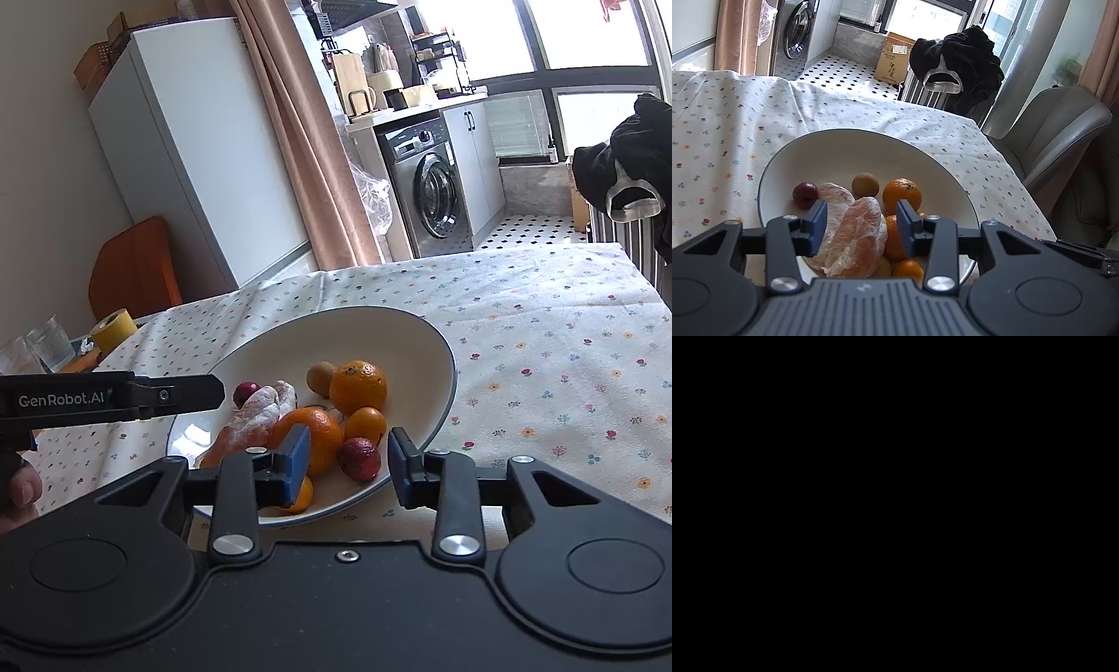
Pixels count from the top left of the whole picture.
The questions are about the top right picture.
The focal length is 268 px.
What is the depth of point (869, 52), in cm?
277.4
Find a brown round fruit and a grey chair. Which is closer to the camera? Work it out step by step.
Brown round fruit: pixel (864, 184), depth ≈ 26.5 cm
Grey chair: pixel (1056, 132), depth ≈ 89.7 cm
Depths: 26.5 < 89.7
Closer to the camera: brown round fruit
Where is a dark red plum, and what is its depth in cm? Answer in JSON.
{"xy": [806, 194], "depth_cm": 23.3}
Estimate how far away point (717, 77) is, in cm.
40.4
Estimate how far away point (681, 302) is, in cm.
4.4
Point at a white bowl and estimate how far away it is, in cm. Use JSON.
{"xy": [866, 134], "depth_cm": 31.0}
